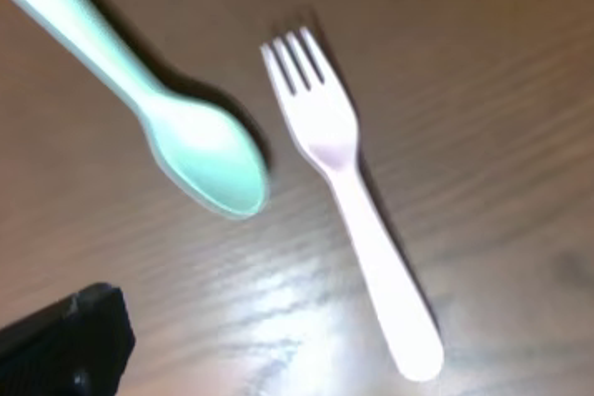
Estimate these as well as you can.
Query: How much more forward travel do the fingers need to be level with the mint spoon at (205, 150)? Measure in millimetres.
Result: 114 millimetres
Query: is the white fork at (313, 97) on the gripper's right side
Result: no
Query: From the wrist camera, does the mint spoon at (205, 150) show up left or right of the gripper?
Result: left
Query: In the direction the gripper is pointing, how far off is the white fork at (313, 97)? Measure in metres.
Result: 0.127 metres
